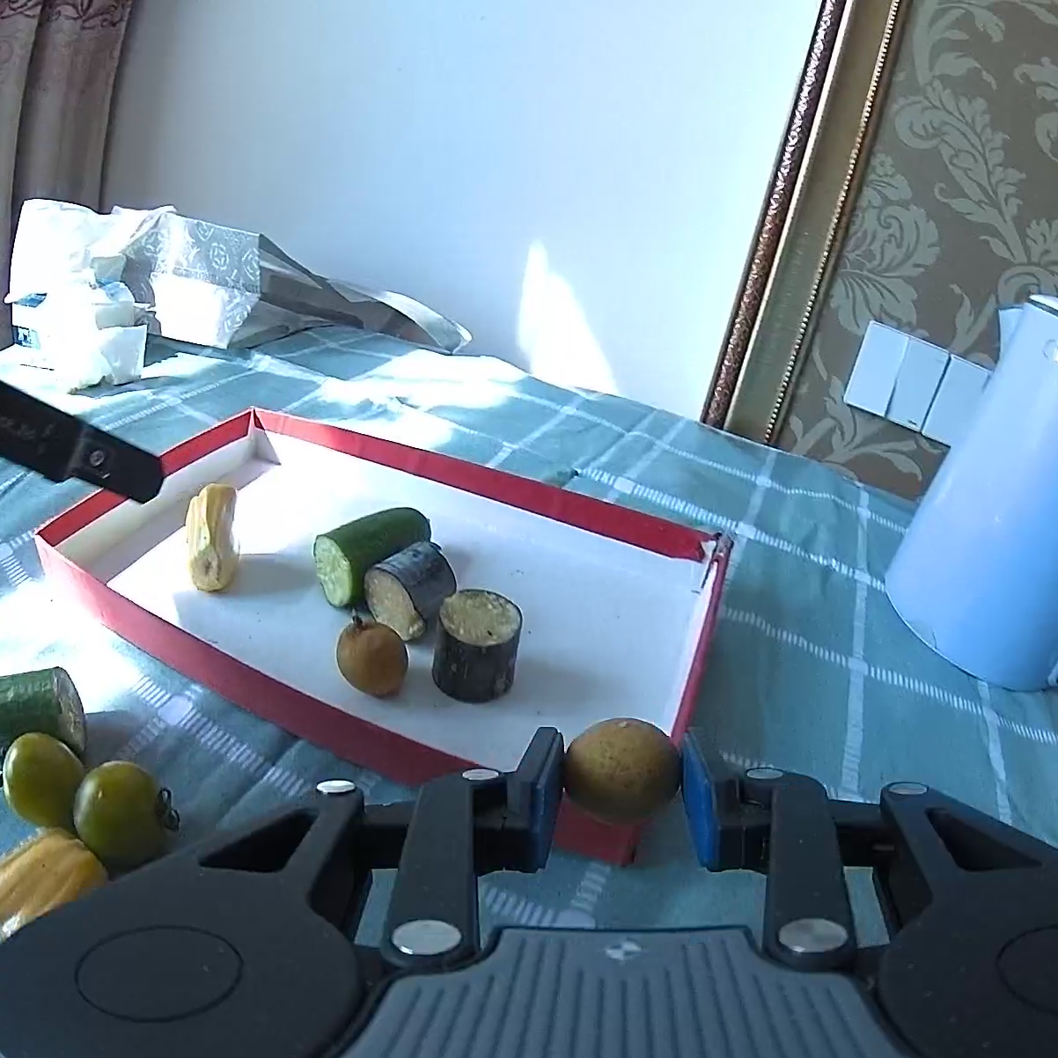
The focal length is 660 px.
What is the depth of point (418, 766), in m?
0.210
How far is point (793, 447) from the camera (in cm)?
65.9
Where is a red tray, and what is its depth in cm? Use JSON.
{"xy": [415, 757], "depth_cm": 20.8}
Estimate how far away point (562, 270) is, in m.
0.718
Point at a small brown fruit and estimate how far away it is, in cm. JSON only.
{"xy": [621, 769], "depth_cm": 13.2}
